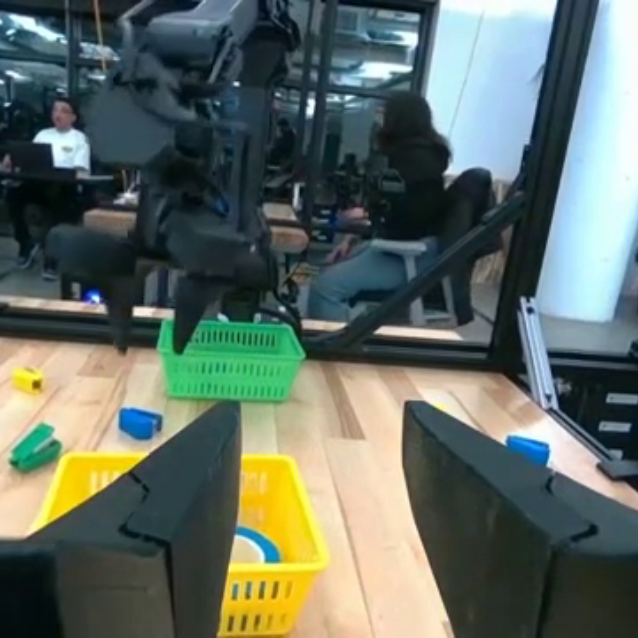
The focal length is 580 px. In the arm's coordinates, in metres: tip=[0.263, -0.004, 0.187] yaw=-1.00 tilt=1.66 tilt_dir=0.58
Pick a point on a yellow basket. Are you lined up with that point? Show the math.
Yellow basket: pixel (266, 587)
Where the gripper would land if lowered vertically: below the image
Gap right in the image ~ -0.001 m
Gap up in the image ~ 0.149 m
Image right, in the arm's axes = (cos(yaw), sin(yaw)) = (cos(-1.00), sin(-1.00)) = (0.540, -0.841)
Image up, in the arm's axes = (-sin(yaw), cos(yaw)) = (0.841, 0.540)
Move = gap right * image right + gap up * image up = -0.001 * (0.540, -0.841) + 0.149 * (0.841, 0.540) = (0.125, 0.081) m
New position = tip + move = (0.263, -0.004) + (0.125, 0.081) = (0.388, 0.077) m
Distance to move = sqrt(0.125**2 + 0.081**2) = 0.149 m
Lined up (within 0.02 m)? 0.149 >= 0.02, so no
